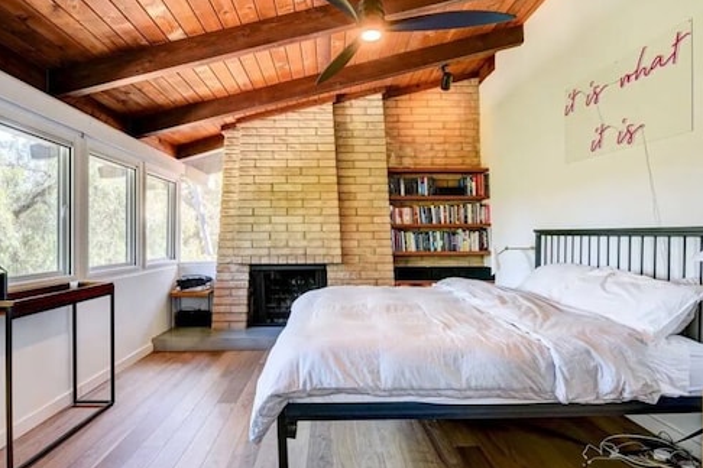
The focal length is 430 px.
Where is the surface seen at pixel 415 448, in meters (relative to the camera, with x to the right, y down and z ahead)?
(0.35, 1.17, 2.38)

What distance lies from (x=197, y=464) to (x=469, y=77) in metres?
4.80

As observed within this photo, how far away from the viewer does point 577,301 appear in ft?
8.24

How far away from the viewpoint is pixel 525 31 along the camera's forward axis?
4011 mm

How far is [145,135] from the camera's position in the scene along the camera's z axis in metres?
4.09

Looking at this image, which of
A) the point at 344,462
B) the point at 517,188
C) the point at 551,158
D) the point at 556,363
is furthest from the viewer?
the point at 517,188

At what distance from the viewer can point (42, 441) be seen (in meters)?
2.46

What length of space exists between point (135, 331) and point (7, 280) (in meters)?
1.73

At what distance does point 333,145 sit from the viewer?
15.7 ft

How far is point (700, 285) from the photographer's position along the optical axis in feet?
7.07

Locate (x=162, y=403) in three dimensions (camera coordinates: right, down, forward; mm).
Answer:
(-1332, 1196, 3028)

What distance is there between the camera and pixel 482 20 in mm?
2453

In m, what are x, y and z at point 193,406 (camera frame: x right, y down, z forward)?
(-1.09, 1.19, 2.96)

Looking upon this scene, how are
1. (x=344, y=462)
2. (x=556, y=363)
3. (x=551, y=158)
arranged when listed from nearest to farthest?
(x=556, y=363)
(x=344, y=462)
(x=551, y=158)

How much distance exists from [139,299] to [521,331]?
3525mm

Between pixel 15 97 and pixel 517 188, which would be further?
pixel 517 188

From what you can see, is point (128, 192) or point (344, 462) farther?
point (128, 192)

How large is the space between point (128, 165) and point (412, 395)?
344cm

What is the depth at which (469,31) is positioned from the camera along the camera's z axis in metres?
3.96

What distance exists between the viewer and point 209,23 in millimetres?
2737

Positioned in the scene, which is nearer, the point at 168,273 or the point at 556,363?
the point at 556,363

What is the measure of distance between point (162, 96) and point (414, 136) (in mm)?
2806

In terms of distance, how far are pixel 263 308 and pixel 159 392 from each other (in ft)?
5.57
